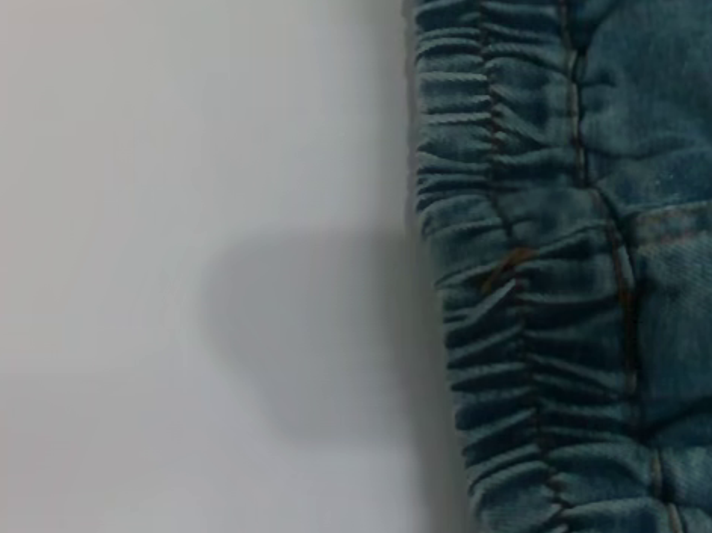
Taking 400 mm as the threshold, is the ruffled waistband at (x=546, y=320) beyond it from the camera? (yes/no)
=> No.
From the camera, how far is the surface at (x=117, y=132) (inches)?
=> 10.1 in.
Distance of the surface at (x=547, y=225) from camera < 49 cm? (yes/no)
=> Yes.
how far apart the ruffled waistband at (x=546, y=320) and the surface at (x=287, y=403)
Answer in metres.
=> 0.067 m.
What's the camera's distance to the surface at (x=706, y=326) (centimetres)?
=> 22.1 cm.
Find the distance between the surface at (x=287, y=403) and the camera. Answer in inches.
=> 9.0 in.
